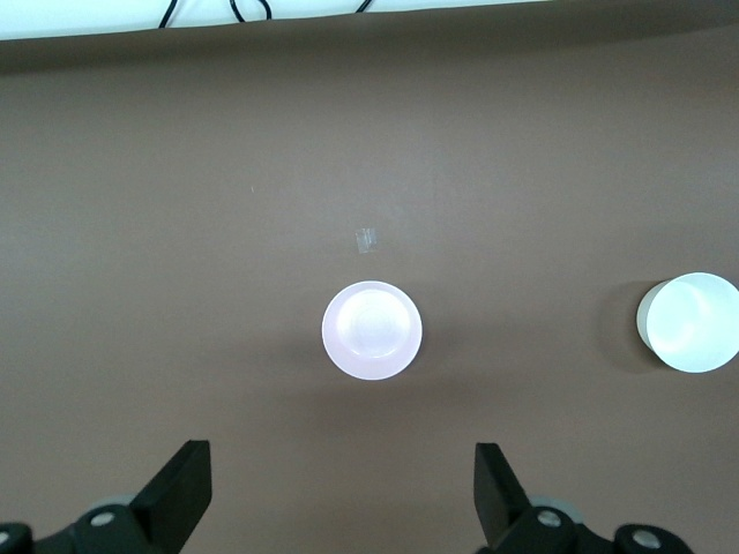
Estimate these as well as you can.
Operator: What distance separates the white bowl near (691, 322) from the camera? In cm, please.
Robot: 56 centimeters from the camera.
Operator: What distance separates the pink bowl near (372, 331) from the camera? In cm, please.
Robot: 57 centimeters from the camera.
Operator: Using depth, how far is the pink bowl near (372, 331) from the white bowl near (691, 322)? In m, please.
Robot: Around 0.40 meters.
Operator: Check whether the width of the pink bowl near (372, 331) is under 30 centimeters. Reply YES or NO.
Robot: YES
